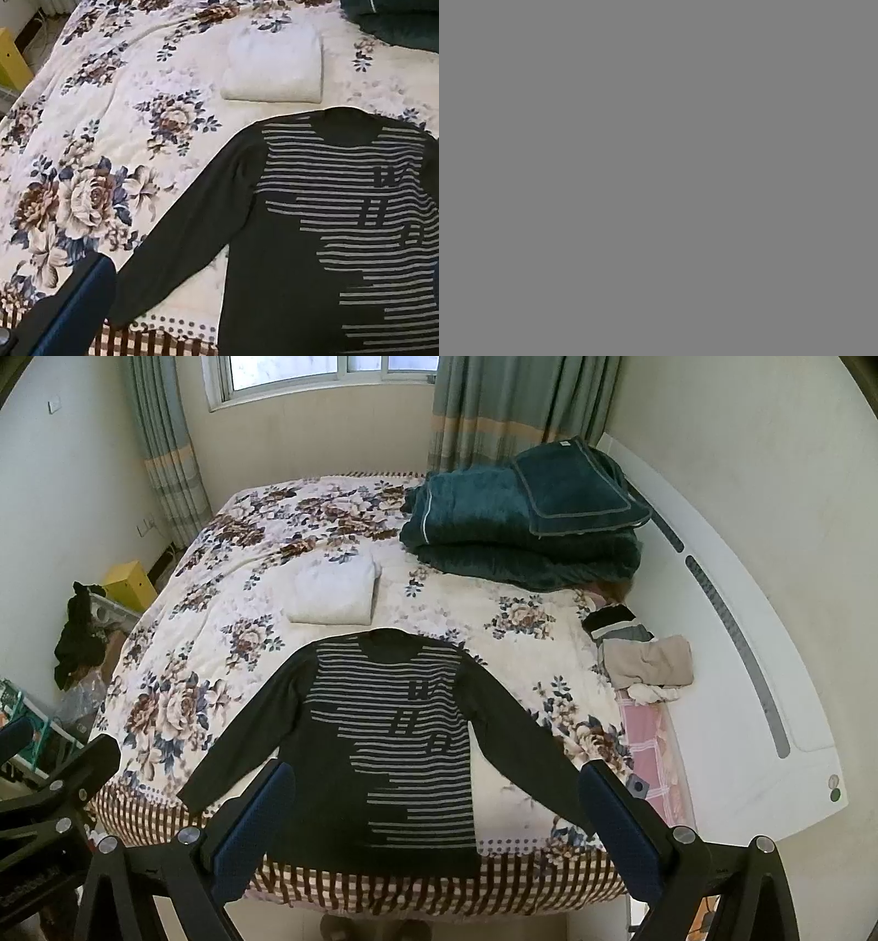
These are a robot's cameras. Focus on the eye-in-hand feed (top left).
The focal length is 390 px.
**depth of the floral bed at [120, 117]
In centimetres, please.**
Around 100.6 cm.

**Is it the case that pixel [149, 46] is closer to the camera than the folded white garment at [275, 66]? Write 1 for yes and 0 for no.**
0

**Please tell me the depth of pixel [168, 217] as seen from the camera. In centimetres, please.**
Its depth is about 82.2 cm.

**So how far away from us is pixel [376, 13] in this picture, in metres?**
Pixel [376, 13] sits about 0.991 m away.

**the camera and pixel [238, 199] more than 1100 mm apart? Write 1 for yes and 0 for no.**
0

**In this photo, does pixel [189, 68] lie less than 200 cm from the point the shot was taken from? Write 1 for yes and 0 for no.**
1

